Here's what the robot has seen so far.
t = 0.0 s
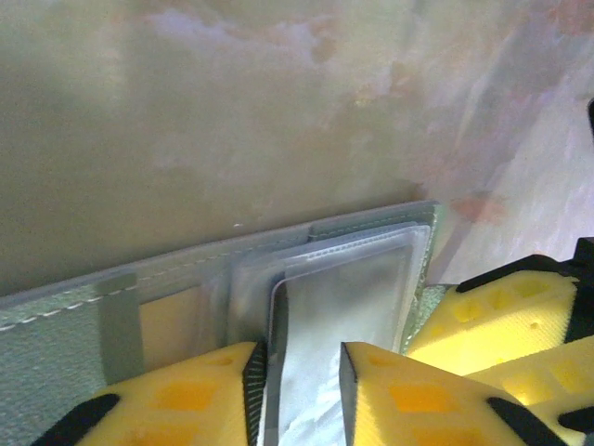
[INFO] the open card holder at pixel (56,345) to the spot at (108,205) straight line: 27 millimeters
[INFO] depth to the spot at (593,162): 279 millimeters
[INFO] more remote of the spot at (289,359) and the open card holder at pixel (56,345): The spot at (289,359)
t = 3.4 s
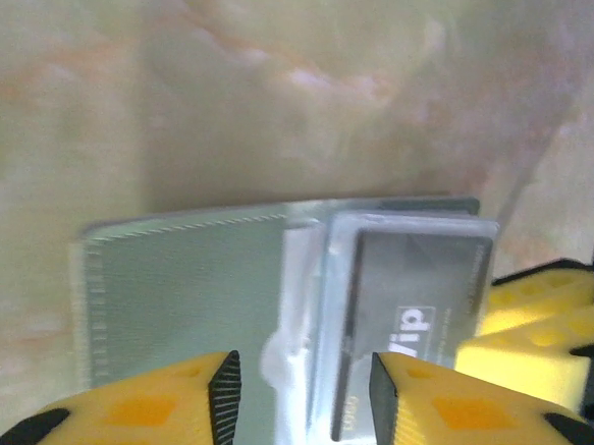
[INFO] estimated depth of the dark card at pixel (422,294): 149 millimeters
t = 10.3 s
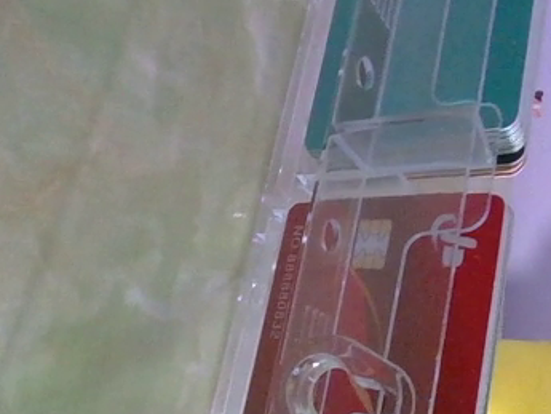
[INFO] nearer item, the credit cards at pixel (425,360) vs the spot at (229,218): The credit cards at pixel (425,360)
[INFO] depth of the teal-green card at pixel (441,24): 131 millimeters
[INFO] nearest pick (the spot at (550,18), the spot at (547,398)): The spot at (547,398)
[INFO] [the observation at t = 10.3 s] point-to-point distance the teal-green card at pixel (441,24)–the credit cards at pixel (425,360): 69 millimeters
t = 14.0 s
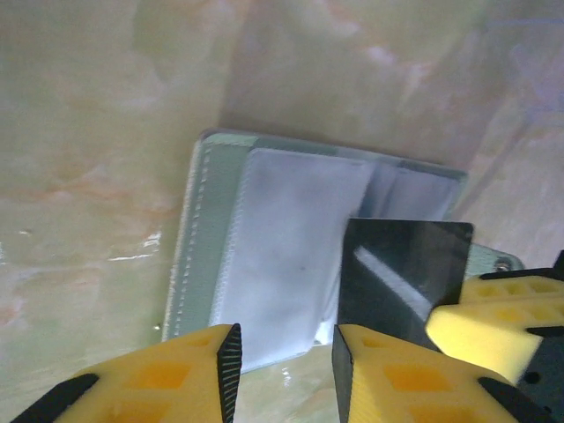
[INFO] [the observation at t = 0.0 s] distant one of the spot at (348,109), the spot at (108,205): The spot at (348,109)
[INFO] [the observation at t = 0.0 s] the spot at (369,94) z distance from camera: 95 millimeters
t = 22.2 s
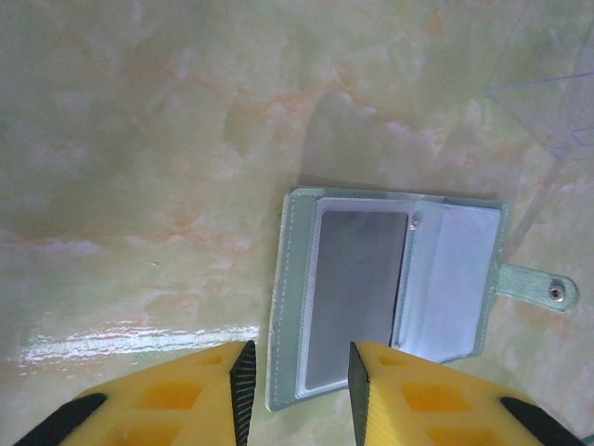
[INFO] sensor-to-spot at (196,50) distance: 132 millimeters
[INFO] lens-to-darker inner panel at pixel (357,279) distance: 177 millimeters
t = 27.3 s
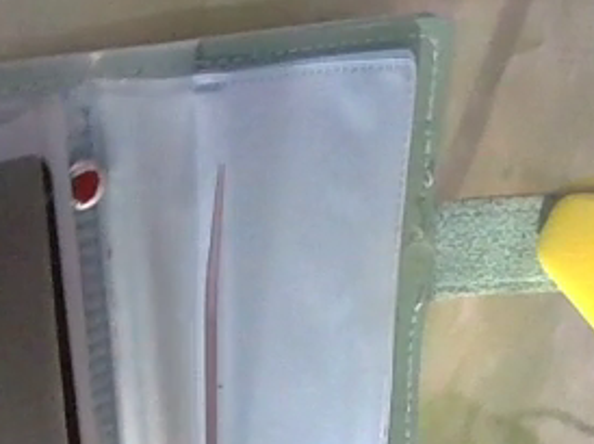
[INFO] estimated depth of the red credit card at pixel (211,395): 129 millimeters
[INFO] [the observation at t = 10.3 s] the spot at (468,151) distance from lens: 118 millimeters
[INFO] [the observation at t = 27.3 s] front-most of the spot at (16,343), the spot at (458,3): The spot at (16,343)
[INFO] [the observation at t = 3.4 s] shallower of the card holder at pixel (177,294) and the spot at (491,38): The card holder at pixel (177,294)
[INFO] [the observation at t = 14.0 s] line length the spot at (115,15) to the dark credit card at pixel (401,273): 139 millimeters
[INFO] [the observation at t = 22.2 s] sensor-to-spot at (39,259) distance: 120 millimeters
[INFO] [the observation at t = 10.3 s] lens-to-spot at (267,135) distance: 226 millimeters
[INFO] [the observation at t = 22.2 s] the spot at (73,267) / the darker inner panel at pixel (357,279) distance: 119 millimeters
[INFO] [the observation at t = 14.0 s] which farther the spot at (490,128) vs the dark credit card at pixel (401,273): The spot at (490,128)
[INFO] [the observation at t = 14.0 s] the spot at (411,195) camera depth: 170 millimeters
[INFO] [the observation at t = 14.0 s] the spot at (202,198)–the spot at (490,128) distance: 179 millimeters
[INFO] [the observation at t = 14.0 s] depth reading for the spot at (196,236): 115 millimeters
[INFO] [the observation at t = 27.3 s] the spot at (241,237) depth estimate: 133 millimeters
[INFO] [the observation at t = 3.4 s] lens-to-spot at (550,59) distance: 197 millimeters
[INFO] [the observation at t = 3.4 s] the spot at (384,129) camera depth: 145 millimeters
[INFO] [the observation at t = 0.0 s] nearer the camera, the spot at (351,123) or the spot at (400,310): The spot at (351,123)
